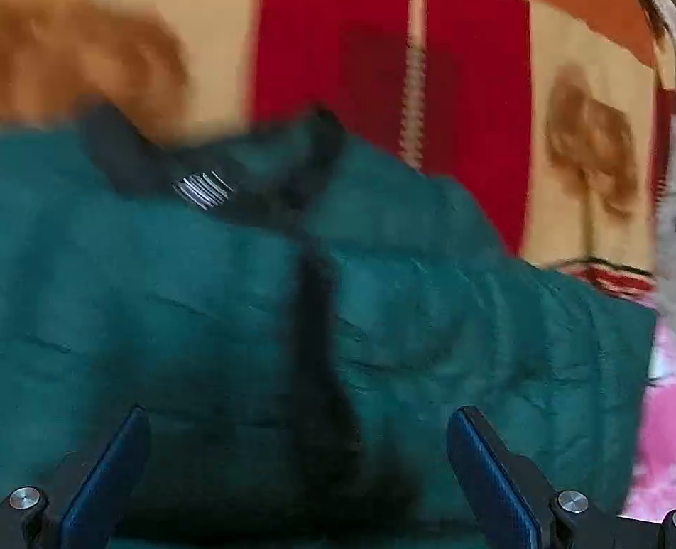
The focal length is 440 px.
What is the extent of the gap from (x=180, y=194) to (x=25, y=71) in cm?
15.2

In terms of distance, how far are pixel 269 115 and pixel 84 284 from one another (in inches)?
7.08

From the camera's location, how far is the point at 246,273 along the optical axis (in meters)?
0.205

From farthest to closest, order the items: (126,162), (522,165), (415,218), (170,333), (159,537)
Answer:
1. (522,165)
2. (415,218)
3. (126,162)
4. (170,333)
5. (159,537)

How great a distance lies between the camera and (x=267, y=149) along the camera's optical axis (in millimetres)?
286

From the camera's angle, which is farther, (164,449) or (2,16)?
(2,16)

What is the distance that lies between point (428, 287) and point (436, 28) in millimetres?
244

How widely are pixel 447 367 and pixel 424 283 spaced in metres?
0.044

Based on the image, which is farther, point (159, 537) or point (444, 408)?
point (444, 408)

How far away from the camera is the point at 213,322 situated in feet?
0.620

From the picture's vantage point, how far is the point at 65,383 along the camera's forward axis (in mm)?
155

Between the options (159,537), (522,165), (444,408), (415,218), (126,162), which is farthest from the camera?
(522,165)

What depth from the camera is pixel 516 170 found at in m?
0.383

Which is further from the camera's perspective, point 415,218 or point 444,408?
point 415,218

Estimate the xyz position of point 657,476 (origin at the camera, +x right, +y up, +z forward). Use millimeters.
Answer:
(314, -183, 304)

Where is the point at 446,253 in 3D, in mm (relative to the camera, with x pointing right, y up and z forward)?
(75, 15, 297)

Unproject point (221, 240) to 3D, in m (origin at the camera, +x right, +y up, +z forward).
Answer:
(-0.057, 0.017, 0.210)

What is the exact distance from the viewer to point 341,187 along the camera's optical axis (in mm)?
284

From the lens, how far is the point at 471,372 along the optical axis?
0.215 meters

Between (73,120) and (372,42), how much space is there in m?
0.227

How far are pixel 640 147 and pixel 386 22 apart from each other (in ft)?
1.180

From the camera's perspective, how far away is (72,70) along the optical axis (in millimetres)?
234

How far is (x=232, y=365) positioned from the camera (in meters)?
0.184
